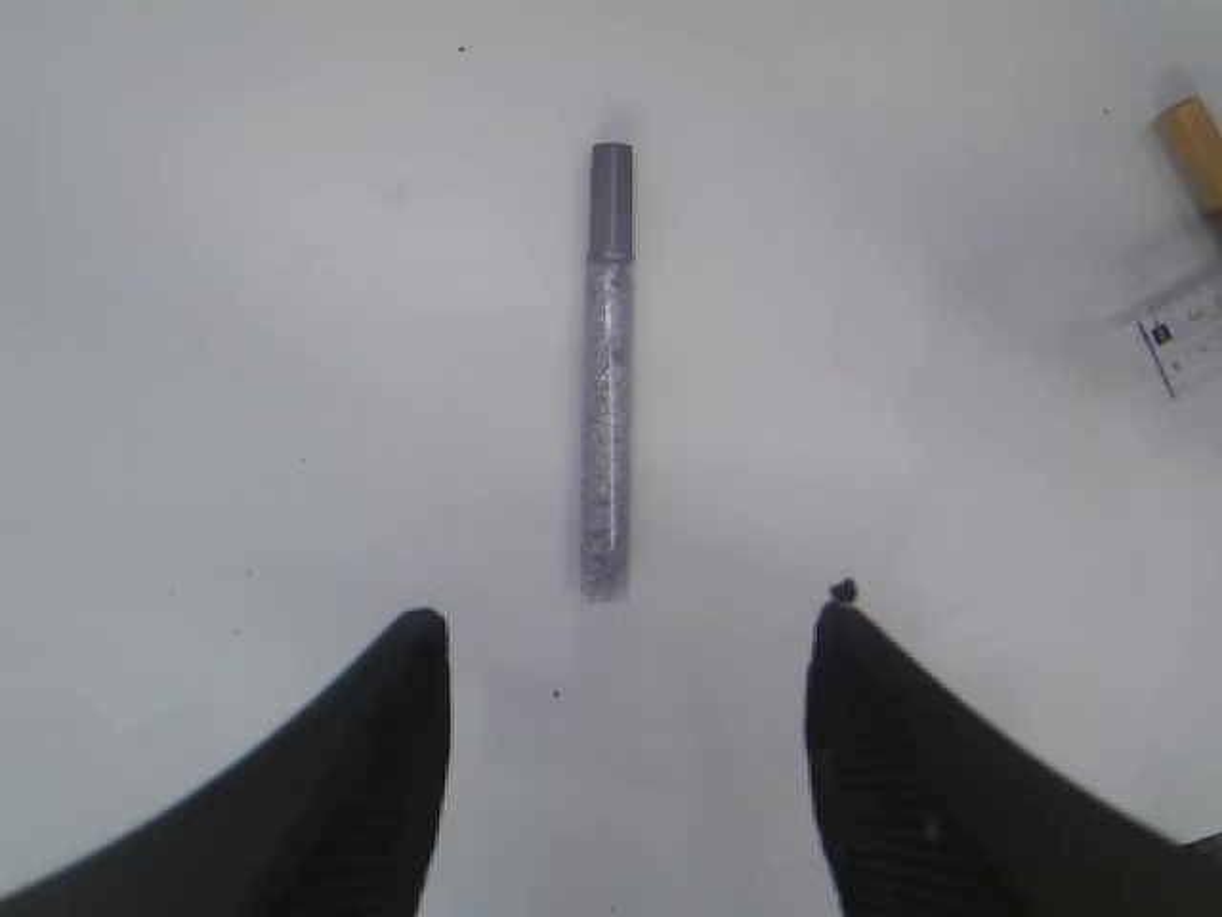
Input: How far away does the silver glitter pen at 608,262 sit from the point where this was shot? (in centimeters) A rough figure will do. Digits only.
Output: 26
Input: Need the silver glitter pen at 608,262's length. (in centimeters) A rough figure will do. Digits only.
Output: 13
